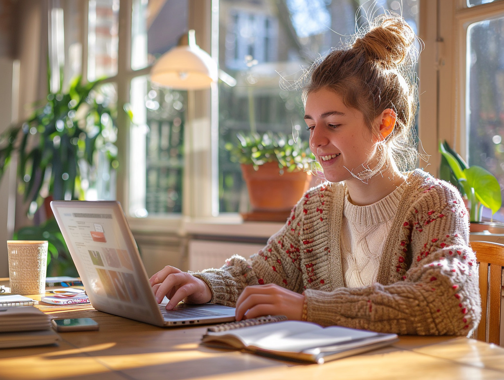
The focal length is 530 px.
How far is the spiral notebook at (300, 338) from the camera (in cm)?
74.6
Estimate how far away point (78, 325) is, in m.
0.892
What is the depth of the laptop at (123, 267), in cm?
95.4
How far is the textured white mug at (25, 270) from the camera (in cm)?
125.0
